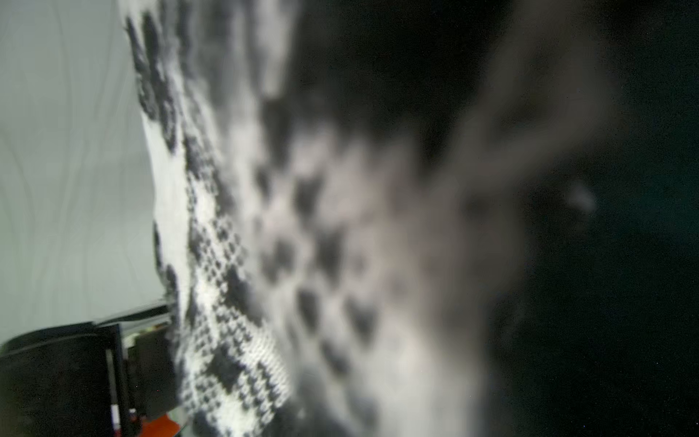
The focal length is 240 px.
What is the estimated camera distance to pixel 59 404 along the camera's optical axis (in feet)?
0.418

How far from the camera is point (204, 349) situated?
3.86 inches

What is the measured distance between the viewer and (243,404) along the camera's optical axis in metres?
0.084

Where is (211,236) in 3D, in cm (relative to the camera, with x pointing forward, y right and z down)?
(9.3, -5.2, 0.7)

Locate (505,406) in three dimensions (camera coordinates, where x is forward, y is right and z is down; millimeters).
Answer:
(48, 30, 34)

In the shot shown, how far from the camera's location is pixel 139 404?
167mm

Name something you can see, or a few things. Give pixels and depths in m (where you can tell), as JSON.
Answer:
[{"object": "pale grey wall panel", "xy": [67, 151]}, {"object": "black machine housing", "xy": [60, 378], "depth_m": 0.133}]

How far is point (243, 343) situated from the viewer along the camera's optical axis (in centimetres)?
8.9

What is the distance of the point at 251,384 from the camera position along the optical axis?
88 millimetres

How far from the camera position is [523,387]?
0.105 ft

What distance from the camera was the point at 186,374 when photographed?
4.64 inches
